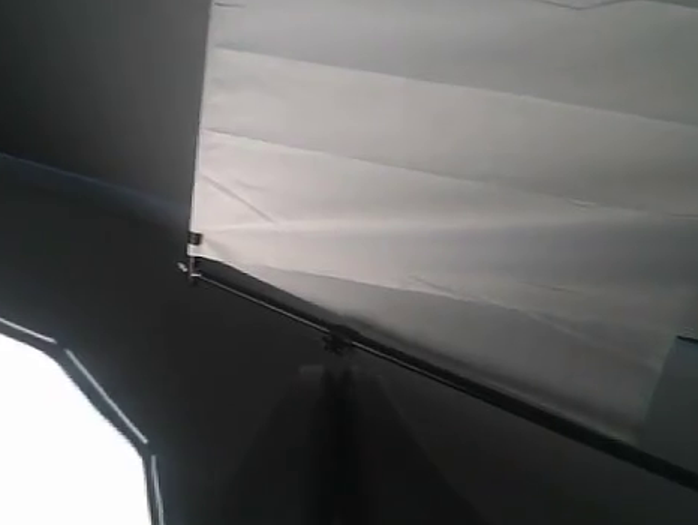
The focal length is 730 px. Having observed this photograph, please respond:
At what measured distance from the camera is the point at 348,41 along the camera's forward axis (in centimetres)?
91.7

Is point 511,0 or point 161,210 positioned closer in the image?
point 511,0

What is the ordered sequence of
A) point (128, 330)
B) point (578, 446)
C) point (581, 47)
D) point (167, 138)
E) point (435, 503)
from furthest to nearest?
1. point (167, 138)
2. point (128, 330)
3. point (578, 446)
4. point (581, 47)
5. point (435, 503)

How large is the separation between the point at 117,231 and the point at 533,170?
0.875 metres

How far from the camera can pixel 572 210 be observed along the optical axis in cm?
88.4

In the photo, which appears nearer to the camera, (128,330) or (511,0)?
(511,0)

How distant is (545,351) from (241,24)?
600mm

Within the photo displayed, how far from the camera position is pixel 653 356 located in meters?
0.931

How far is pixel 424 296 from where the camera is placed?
102.9cm

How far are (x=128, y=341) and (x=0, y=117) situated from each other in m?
0.725

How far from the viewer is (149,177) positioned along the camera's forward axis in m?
1.426

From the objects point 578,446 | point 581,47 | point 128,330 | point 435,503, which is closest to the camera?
point 435,503

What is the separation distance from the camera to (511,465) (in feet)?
3.302

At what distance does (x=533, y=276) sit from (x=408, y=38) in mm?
338

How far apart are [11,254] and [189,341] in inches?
16.93

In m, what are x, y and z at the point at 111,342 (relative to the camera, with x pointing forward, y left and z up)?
(1.170, 0.375, -0.126)

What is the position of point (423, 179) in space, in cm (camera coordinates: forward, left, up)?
(94.7, -9.6, 10.7)

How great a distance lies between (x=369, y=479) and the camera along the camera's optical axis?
0.086 metres

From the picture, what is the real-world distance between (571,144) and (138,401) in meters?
0.694

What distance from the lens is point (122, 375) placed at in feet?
3.669

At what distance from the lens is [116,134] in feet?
4.689

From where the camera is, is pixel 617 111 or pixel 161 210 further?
pixel 161 210

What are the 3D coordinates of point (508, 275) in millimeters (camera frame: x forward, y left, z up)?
(963, -206, -16)
